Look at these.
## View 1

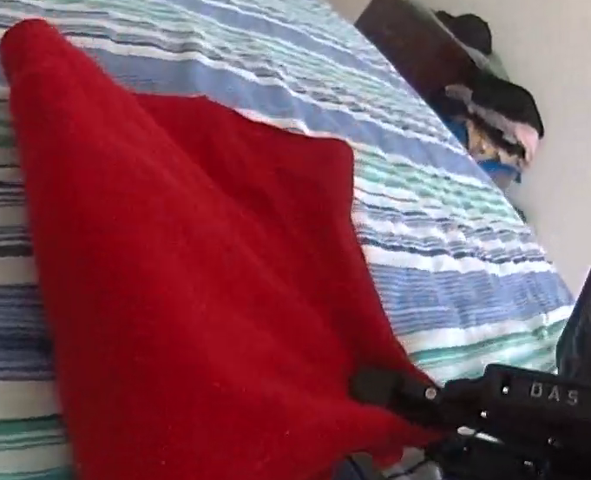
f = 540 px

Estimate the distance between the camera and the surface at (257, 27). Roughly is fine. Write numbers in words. Sixty-two centimetres.
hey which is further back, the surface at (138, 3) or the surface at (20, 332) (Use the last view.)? The surface at (138, 3).
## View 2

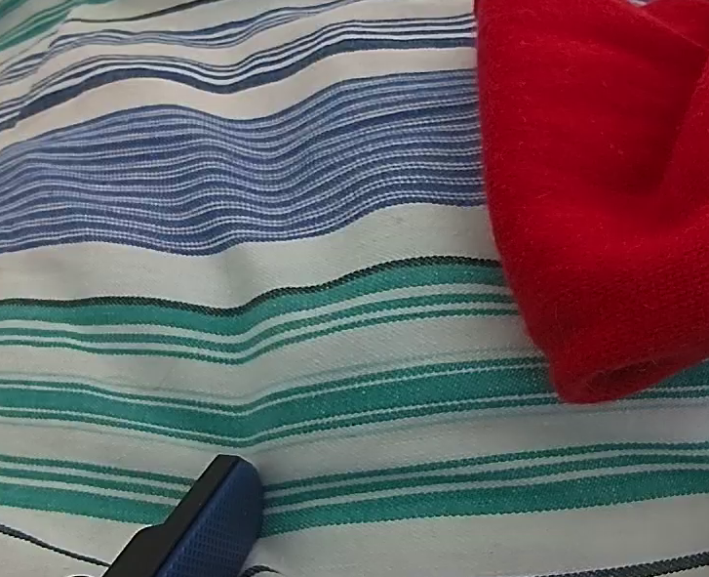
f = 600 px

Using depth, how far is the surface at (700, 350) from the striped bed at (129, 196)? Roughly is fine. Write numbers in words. Thirteen centimetres.
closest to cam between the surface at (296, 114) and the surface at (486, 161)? The surface at (486, 161).
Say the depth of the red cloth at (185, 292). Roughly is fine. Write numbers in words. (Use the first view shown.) Twenty centimetres.
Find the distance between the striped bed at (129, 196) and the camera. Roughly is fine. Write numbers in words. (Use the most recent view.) Fifteen centimetres.
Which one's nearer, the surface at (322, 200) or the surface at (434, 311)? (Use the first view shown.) The surface at (322, 200).
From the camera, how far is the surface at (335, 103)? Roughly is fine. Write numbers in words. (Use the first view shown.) Fifty-six centimetres.
